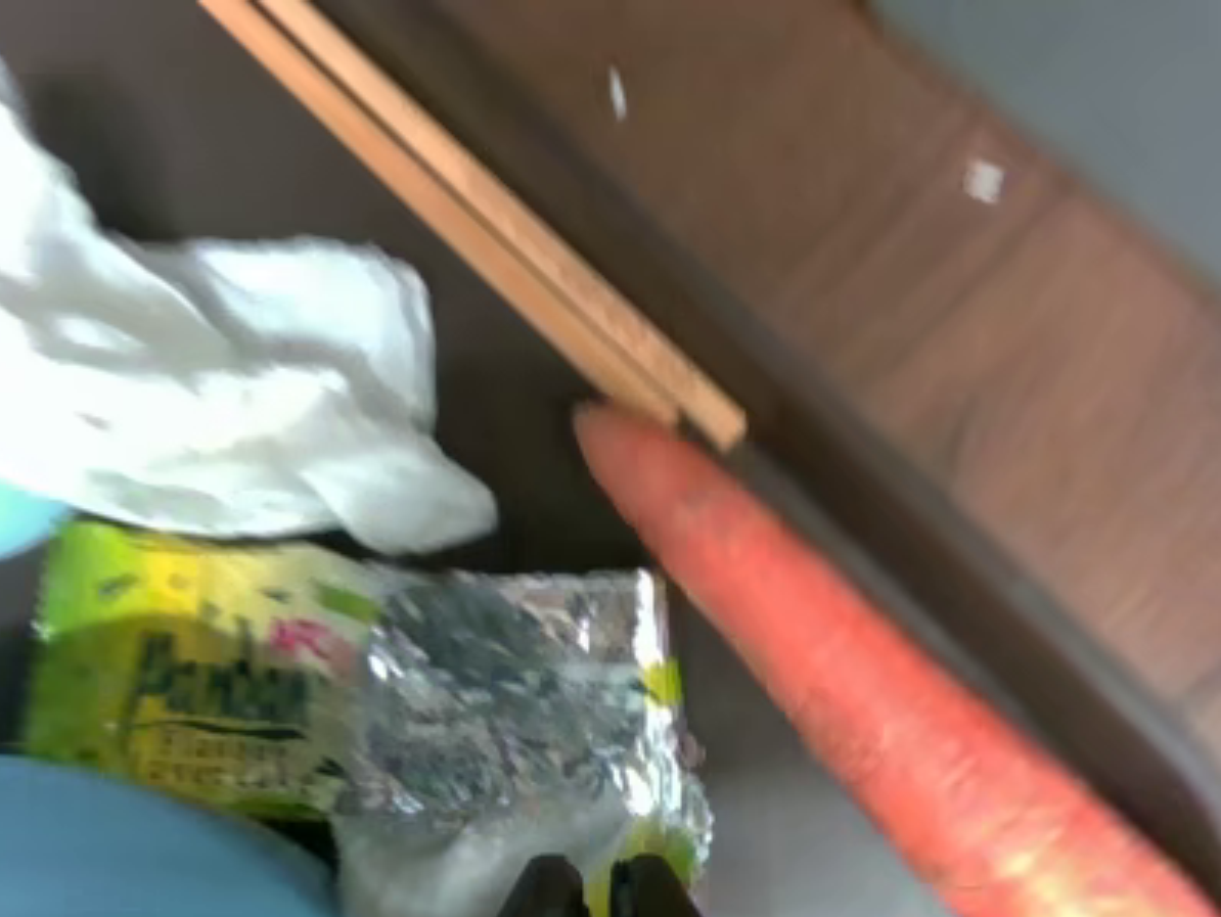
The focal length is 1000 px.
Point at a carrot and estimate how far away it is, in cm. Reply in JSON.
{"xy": [1084, 909], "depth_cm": 14.0}
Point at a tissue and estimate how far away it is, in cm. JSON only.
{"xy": [191, 387], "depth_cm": 17.0}
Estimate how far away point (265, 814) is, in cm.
18.8
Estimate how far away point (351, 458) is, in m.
0.183
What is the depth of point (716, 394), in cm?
18.0
